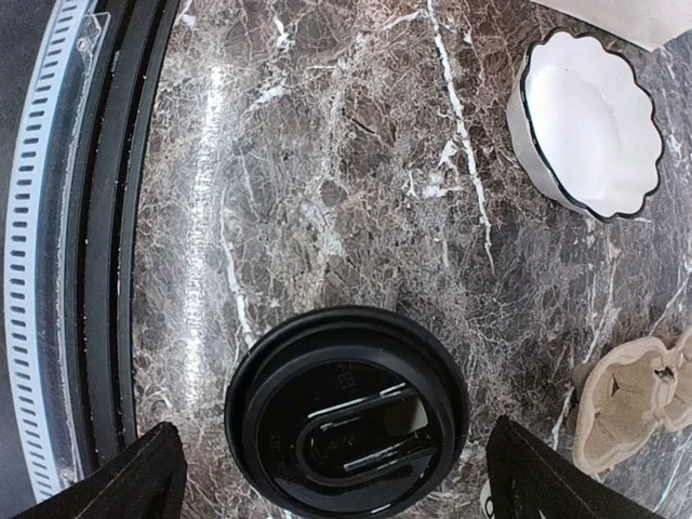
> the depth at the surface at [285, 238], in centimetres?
22.8
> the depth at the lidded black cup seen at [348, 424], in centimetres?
10.9
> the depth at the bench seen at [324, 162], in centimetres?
22.8
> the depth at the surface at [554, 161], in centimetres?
22.7
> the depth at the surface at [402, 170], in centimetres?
23.1
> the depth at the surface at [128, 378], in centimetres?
22.4
